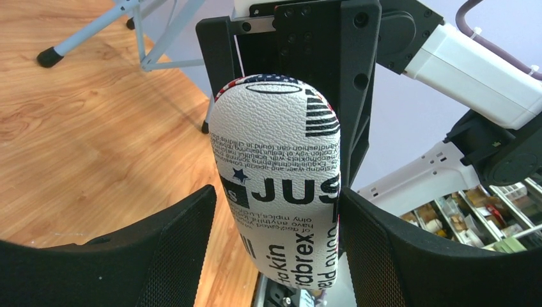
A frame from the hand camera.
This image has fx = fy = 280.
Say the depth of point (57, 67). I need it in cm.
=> Roughly 38.5 cm from the viewpoint.
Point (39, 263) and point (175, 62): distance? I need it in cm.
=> It comes to 50.1 cm.
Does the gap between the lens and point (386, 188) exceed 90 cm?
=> No
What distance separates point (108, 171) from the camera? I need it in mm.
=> About 351 mm from the camera.
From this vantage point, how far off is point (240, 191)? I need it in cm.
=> 13.3 cm or so.
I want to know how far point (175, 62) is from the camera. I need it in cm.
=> Roughly 48.8 cm from the viewpoint.
